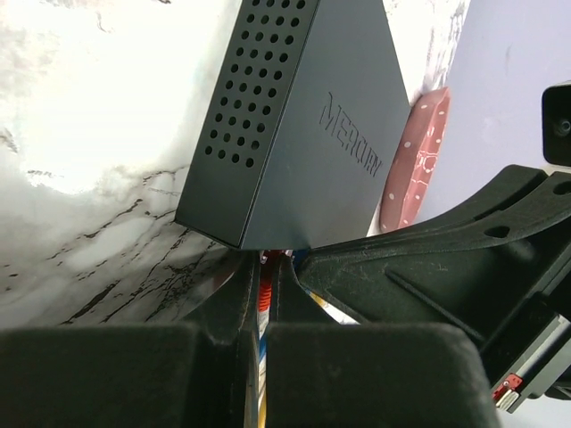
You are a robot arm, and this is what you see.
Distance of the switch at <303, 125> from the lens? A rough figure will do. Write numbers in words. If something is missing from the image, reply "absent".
four inches
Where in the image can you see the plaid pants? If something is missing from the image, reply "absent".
absent
